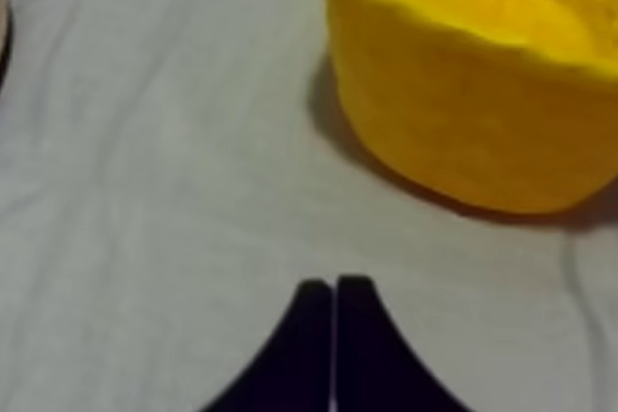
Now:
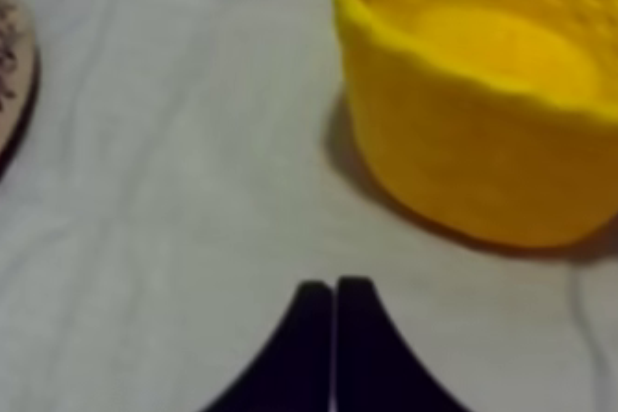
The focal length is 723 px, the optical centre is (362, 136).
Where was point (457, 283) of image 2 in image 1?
[447, 251]
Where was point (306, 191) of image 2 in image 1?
[288, 155]
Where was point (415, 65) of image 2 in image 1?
[403, 16]
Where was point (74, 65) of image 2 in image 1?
[49, 28]
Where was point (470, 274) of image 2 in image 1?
[461, 241]
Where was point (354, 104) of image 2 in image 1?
[338, 63]
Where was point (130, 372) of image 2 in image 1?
[102, 344]
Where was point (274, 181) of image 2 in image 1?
[255, 145]
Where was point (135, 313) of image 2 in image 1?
[108, 282]
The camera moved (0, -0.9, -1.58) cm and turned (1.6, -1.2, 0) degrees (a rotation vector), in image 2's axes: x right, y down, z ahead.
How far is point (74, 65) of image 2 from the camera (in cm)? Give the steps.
In image 1: (49, 28)
Lens distortion: too large to triangulate
Depth ~ 39.1 cm
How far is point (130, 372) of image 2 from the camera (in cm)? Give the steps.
In image 1: (102, 344)
Lens distortion: too large to triangulate
Depth ~ 27.1 cm
